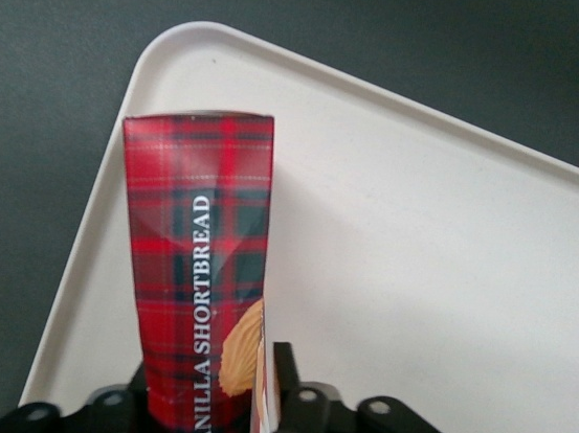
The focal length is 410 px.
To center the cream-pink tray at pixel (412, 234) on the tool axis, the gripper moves 0.099 m right and 0.040 m up.
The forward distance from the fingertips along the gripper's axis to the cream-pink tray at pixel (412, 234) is 0.056 m.
